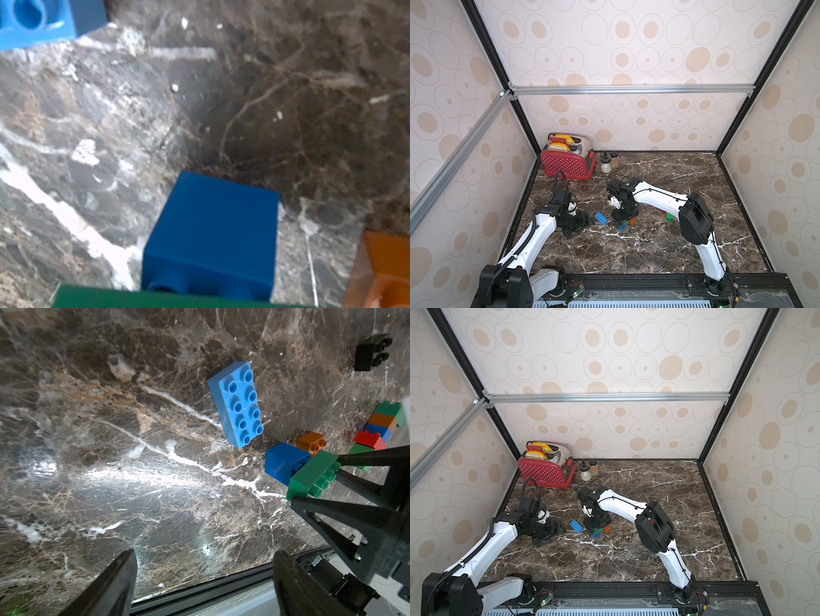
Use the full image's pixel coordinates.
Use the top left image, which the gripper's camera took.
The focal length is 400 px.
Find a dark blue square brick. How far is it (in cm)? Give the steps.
Pixel: (212, 235)
Edge pixels: (152, 229), (276, 242)
Span in the image = √((276 − 152)² + (242 − 229)²) = 125 px
Real span ≈ 3.2 cm
Depth = focal length × real span ÷ span in the image = 400 × 3.2 ÷ 125 = 10.2 cm
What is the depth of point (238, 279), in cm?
9.5
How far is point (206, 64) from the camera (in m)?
0.113
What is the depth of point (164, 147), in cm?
12.6
